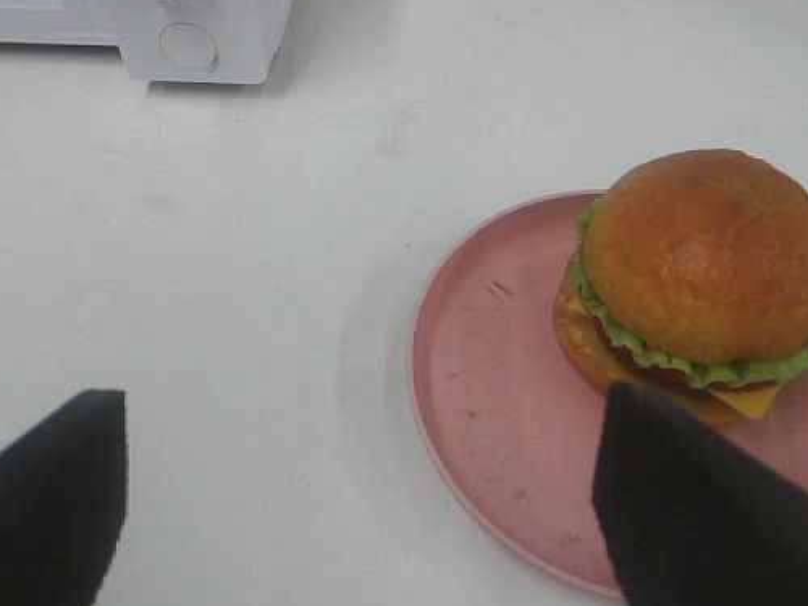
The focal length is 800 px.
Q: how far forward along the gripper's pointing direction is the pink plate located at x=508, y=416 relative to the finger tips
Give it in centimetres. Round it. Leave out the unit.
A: 23
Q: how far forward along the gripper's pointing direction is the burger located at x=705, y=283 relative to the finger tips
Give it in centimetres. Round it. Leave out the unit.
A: 18
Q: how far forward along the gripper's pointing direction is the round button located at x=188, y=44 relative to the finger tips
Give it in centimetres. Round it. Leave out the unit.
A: 41
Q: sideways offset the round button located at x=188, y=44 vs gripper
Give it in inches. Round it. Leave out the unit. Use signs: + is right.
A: -4
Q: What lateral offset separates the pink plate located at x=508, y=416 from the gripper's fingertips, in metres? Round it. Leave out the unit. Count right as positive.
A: +0.07
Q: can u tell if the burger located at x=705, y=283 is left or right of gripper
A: right
